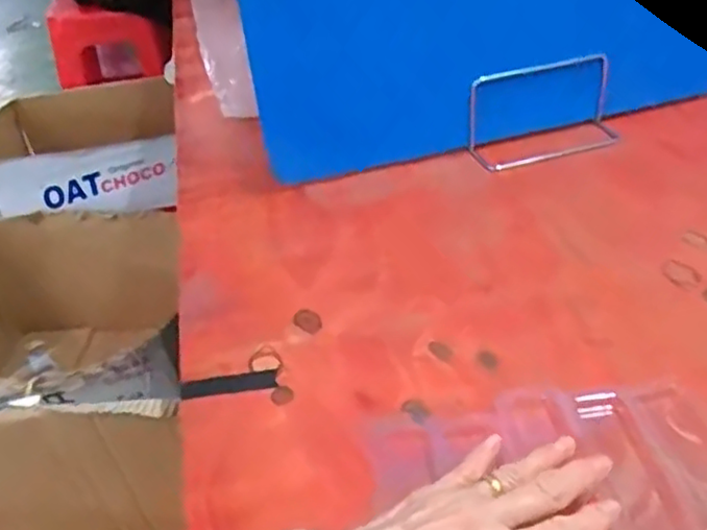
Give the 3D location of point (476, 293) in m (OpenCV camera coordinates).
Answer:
(0.097, 0.023, 0.536)

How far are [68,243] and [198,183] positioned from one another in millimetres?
921

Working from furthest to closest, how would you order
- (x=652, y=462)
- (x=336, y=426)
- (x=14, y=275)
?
(x=14, y=275), (x=336, y=426), (x=652, y=462)

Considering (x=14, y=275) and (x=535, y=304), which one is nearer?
(x=535, y=304)

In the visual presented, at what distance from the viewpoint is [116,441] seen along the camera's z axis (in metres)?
0.56

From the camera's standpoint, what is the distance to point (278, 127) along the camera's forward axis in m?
0.68

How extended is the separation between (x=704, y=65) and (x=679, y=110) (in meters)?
0.06

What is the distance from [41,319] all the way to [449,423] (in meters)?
1.40

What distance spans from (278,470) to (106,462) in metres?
0.23

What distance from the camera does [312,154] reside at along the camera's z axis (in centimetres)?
71.7

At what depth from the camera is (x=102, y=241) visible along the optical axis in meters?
1.54

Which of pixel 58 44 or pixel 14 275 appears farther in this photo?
pixel 58 44

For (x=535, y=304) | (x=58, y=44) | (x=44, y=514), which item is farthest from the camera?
(x=58, y=44)

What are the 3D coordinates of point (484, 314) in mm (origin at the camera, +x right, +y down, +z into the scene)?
(100, 38, 519)

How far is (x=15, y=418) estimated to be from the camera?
557mm

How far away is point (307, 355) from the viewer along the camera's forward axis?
495mm

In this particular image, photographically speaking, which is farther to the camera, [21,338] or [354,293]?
[21,338]

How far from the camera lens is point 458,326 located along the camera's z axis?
509 mm

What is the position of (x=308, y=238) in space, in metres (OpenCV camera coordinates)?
(-0.042, -0.025, 0.627)

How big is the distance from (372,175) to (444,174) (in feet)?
0.24

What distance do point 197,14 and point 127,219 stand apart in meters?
0.55

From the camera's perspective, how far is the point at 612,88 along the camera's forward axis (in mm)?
752

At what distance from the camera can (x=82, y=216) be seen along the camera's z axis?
5.000 feet
